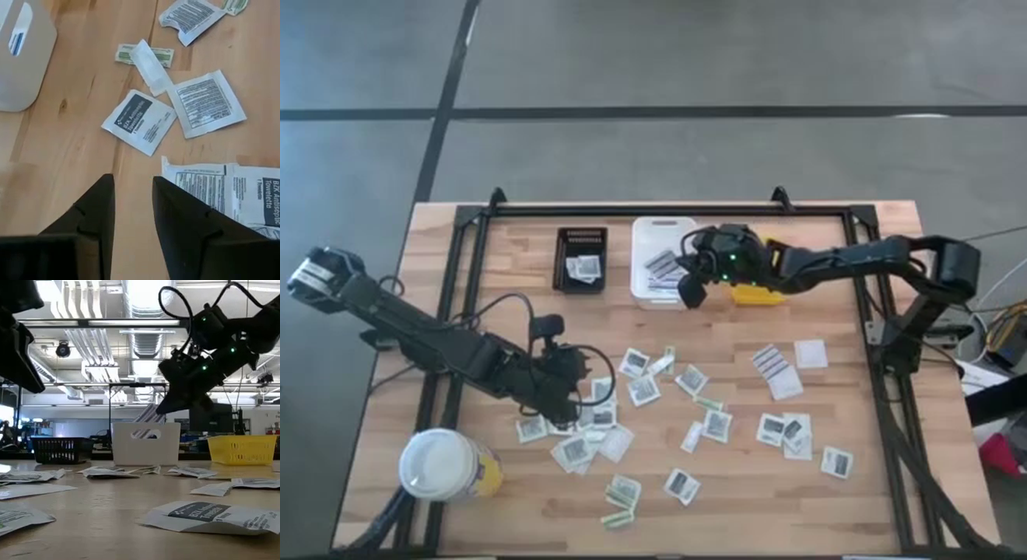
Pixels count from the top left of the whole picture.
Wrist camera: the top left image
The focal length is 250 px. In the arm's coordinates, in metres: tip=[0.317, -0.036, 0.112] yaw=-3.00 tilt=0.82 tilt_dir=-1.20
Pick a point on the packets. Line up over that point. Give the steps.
Packets: at (266, 195)
Spot straight below the gripper: (157, 220)
Gap right in the picture ~ 0.082 m
Gap up in the picture ~ 0.014 m
Picture right, in the arm's axes = (cos(yaw), sin(yaw)) = (cos(-3.00), sin(-3.00)) = (-0.990, -0.141)
Picture up, in the arm's axes = (-sin(yaw), cos(yaw)) = (0.141, -0.990)
Move = gap right * picture right + gap up * picture up = 0.082 * (-0.990, -0.141) + 0.014 * (0.141, -0.990) = (-0.079, -0.025) m
Goal = tip + move = (0.317, -0.036) + (-0.079, -0.025) = (0.238, -0.061) m
Distance to move = sqrt((-0.079)**2 + (-0.025)**2) = 0.083 m
Lined up to begin with (within 0.02 m)? 0.083 >= 0.02, so no
